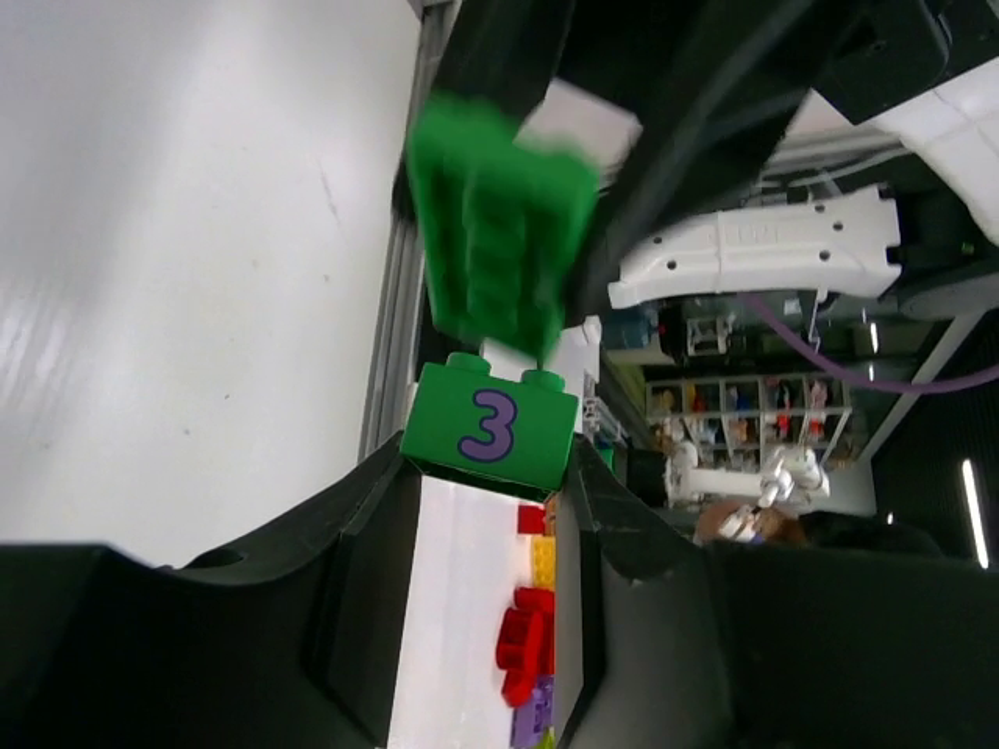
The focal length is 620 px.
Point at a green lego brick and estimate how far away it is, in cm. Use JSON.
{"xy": [492, 426], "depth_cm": 12.2}
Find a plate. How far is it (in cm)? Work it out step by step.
Position in the image: (500, 234)
Endpoints: (414, 208), (578, 253)
Span in the image = sqrt((578 - 414)^2 + (253 - 208)^2) = 170 px
True span ≈ 3.2 cm
Distance from the camera = focal length * true span / span in the image = 620 * 3.2 / 170 = 11.7 cm
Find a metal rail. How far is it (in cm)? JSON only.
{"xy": [392, 312], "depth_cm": 46.2}
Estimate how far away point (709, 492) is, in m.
1.121
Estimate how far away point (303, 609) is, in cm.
6.9
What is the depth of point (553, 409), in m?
0.124
